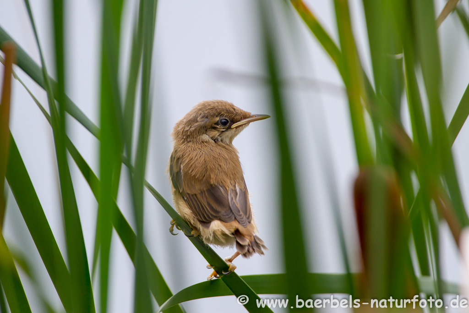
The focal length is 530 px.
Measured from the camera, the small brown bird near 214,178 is twenty-six centimetres away.
